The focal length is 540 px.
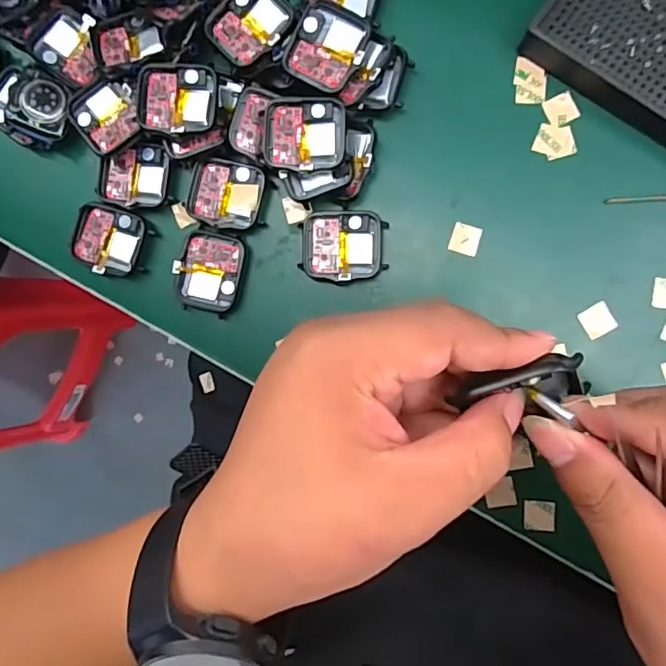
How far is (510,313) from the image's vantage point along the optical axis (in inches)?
11.56

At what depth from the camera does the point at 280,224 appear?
0.31 m

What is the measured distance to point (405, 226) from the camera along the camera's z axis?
29.8 cm

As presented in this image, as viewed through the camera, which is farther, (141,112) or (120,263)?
(120,263)

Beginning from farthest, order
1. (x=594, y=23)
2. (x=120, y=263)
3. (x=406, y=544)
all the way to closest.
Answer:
(x=120, y=263) → (x=594, y=23) → (x=406, y=544)

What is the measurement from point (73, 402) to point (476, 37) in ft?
3.08

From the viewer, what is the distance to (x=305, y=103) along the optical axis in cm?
27.1

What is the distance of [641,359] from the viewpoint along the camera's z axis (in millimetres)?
286

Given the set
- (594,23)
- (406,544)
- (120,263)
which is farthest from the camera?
(120,263)

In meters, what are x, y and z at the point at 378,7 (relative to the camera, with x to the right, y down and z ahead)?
(0.025, -0.180, 0.286)

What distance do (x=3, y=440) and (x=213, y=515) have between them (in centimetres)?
91.6

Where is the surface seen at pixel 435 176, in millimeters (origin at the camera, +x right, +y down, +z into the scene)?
(57, -87, 296)

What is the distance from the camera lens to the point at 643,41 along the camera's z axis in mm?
263

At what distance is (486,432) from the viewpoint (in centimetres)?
18.3

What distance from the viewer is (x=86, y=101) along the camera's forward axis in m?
0.30

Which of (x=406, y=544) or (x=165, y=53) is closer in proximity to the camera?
(x=406, y=544)

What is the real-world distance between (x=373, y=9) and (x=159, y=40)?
0.12 metres

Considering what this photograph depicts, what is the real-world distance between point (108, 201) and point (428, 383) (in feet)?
0.70

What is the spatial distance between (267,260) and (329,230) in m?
0.04

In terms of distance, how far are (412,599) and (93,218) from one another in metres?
0.27

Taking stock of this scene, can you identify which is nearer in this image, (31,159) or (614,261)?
(614,261)

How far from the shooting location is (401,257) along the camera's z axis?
298mm

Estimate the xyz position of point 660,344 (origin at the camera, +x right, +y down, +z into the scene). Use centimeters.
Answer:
(17.0, 0.5, 28.4)
